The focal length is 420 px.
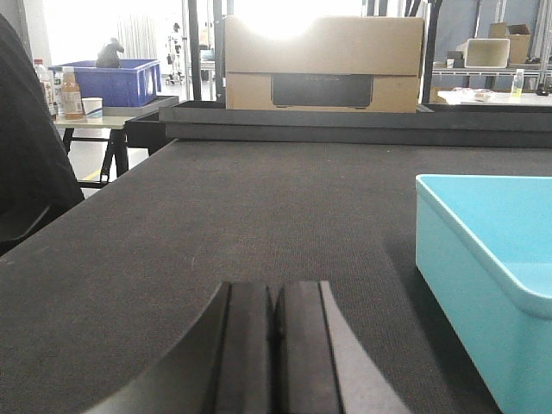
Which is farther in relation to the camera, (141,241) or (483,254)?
(141,241)

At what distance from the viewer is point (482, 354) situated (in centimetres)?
30.5

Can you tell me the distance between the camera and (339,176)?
0.765m

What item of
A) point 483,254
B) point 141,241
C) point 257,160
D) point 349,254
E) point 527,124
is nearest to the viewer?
point 483,254

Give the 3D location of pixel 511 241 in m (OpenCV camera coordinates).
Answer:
(0.263, 0.056, 0.458)

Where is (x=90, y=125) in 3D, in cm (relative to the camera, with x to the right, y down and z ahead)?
(-56.3, -20.2, 137.8)

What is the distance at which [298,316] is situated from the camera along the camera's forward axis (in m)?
0.092

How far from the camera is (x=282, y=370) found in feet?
0.253

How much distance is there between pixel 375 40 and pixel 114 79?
0.955 meters

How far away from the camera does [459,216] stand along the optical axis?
1.490 feet

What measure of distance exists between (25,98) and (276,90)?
0.558m

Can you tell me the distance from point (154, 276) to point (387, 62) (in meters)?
0.759

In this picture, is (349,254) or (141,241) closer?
(349,254)

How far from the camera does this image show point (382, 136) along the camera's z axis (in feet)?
3.269

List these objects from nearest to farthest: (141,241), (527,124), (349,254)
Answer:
(349,254) < (141,241) < (527,124)

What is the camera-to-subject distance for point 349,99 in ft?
3.270

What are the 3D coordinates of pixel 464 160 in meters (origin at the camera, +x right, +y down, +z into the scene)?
(0.405, -0.056, 0.873)

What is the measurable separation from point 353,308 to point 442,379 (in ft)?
0.318

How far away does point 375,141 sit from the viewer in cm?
100.1

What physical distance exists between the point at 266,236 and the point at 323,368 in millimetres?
454

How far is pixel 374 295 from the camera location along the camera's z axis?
1.333ft

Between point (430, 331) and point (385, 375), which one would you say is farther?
point (430, 331)

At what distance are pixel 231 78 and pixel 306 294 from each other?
94.5 cm
